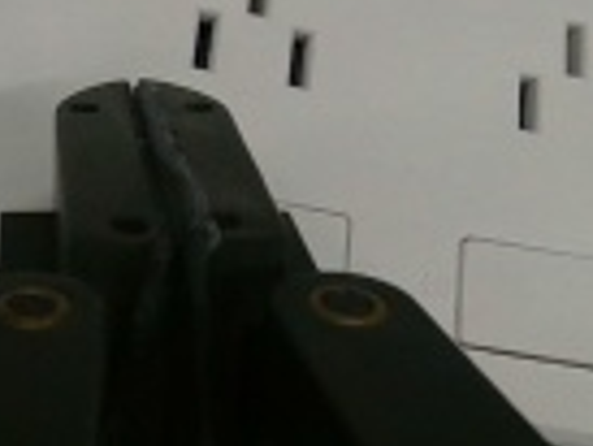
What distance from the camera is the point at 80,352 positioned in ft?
0.223

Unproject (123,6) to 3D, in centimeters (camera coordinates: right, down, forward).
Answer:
(-2.2, -2.8, 12.0)

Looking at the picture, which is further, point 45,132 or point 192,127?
point 45,132

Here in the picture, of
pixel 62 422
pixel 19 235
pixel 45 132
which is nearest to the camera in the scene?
pixel 62 422

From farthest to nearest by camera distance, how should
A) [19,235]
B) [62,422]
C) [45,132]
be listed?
[45,132] → [19,235] → [62,422]

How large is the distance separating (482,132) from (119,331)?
6.8 centimetres

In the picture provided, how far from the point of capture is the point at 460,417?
6.8 centimetres

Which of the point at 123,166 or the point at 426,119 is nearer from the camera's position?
the point at 123,166

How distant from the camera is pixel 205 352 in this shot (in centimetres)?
8.0

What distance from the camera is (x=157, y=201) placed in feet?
0.281

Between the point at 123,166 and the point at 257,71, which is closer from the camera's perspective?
the point at 123,166

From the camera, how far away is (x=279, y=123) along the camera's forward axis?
0.405 feet

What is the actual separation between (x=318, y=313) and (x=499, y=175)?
0.200ft

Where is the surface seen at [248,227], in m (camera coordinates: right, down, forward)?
(-0.004, 0.000, 0.081)

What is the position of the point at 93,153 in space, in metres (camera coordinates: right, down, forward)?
(-0.019, -0.007, 0.088)

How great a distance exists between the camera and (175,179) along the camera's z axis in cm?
8.7

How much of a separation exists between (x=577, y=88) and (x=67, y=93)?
0.069 metres

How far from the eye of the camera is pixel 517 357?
0.127 m

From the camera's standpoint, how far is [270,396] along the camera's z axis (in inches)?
3.08

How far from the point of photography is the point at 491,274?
12.8cm

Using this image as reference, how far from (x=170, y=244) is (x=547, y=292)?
0.062 metres

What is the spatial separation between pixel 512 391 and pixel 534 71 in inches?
1.68
